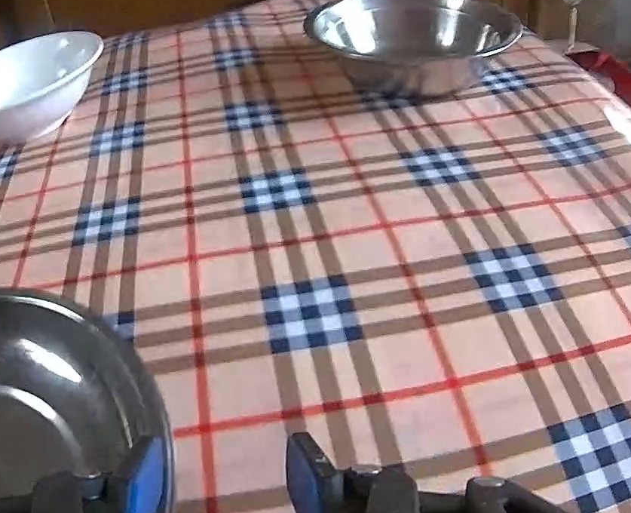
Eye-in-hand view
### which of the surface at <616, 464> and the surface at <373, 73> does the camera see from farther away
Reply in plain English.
I'd go with the surface at <373, 73>.

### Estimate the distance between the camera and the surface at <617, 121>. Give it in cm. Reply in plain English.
That's 36.4 centimetres.

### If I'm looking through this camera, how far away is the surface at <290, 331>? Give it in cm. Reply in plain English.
Approximately 24.4 centimetres.

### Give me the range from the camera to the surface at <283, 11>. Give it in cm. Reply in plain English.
Roughly 56.9 centimetres.

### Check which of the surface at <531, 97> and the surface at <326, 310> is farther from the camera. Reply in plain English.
The surface at <531, 97>, I'd say.

